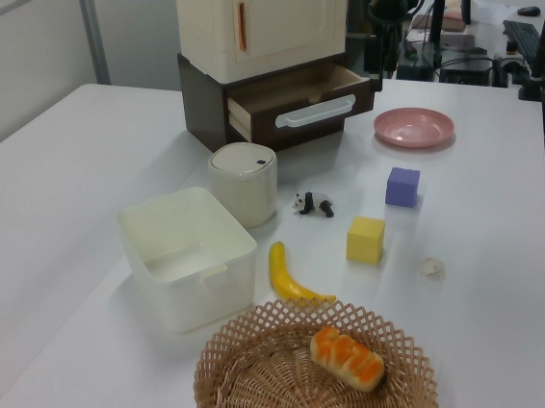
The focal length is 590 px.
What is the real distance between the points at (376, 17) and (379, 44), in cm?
4.8
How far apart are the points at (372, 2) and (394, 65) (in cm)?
16.1
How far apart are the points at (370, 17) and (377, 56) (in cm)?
6.7
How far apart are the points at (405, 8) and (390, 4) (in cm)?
3.5
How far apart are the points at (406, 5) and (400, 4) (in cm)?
2.2
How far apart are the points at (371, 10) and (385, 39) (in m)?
0.06
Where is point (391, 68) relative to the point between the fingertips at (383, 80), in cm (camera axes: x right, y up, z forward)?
2.1, 2.8, 2.6
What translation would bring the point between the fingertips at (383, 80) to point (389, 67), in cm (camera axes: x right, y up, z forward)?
1.7, 3.0, 2.7
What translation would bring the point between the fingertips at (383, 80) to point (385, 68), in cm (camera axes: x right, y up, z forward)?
1.1, 3.0, 3.1
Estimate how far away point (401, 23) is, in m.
1.05
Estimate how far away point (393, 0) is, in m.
0.95
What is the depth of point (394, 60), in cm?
107.9
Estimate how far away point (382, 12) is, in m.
0.96
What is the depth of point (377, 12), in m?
0.96
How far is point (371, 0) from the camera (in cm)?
95.7
